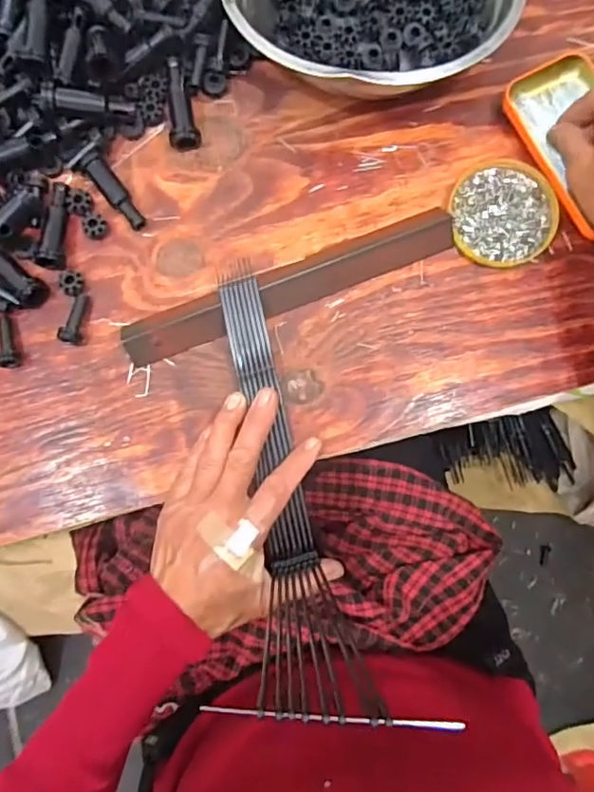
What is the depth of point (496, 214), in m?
0.434
